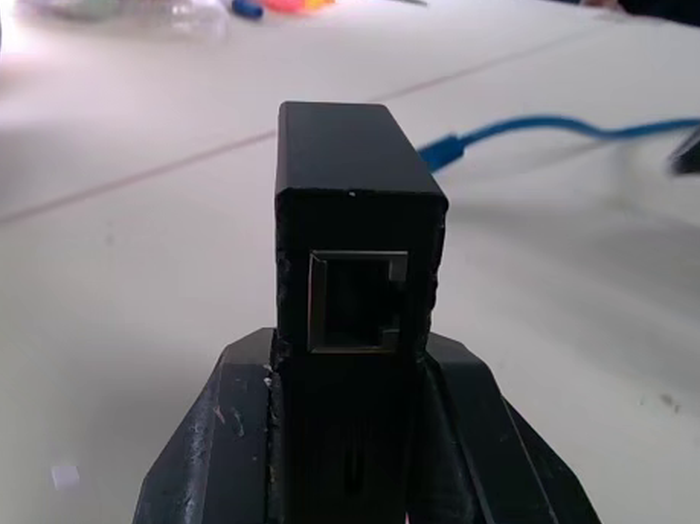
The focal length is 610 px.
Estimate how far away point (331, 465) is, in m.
0.082
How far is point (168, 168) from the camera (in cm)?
20.7
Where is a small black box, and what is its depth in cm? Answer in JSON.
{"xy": [354, 256], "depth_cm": 7.4}
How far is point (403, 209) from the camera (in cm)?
7.2
